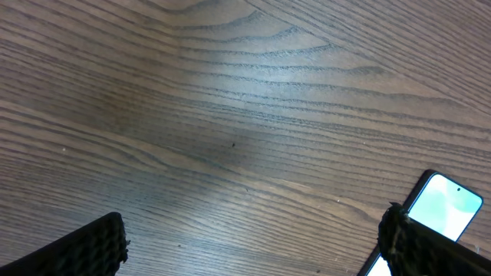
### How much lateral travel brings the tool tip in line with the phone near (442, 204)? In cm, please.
Right by 19.4 cm.

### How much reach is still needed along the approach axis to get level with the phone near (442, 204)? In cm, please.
12.0 cm.

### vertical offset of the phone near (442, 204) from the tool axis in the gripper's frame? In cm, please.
Down by 9.3 cm.

